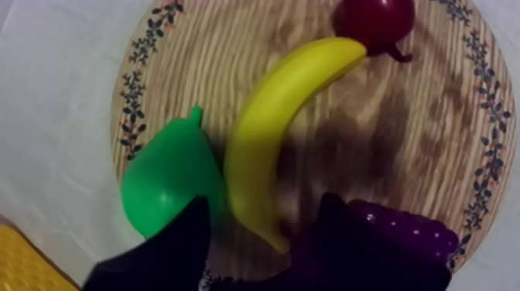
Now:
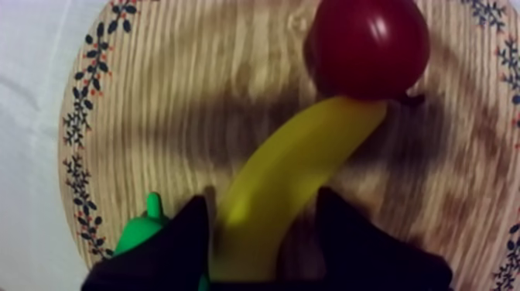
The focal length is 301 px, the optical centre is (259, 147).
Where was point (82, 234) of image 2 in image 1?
[122, 140]
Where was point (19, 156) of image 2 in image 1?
[68, 78]
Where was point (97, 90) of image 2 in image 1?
[170, 23]
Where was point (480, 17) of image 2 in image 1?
[452, 14]
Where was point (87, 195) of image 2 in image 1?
[138, 105]
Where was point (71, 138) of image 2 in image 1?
[137, 57]
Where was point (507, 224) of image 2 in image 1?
[472, 167]
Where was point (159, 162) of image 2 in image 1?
[209, 83]
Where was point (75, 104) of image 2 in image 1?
[147, 31]
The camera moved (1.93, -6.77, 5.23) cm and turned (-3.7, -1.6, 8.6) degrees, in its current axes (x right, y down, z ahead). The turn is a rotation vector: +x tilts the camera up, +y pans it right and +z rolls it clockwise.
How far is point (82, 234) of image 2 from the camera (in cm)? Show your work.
Same point in image 1: (122, 140)
Lens distortion: too large to triangulate
Estimated depth ~ 18.5 cm
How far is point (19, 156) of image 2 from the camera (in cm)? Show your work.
Same point in image 1: (68, 78)
Lens distortion: too large to triangulate
Estimated depth ~ 21.3 cm
